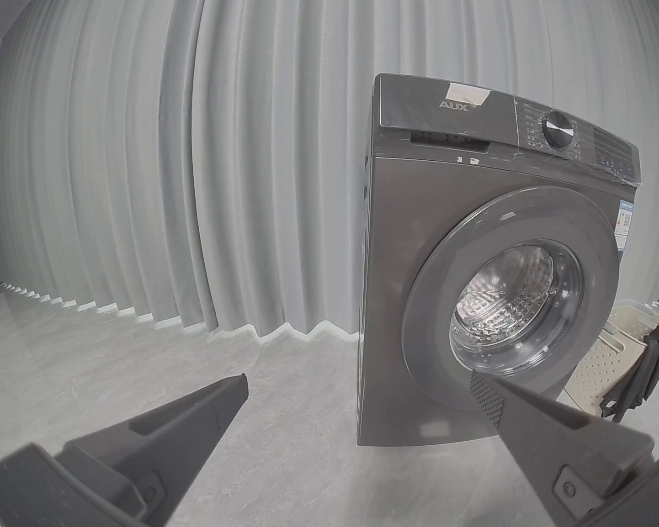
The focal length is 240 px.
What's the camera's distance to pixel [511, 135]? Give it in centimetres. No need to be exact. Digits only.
26
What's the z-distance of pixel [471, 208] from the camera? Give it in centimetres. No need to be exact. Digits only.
31
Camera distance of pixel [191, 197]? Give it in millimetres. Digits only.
844
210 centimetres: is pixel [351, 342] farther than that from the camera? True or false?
false
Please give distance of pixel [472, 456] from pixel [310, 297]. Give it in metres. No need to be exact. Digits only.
0.81
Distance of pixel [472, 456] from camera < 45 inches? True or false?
true
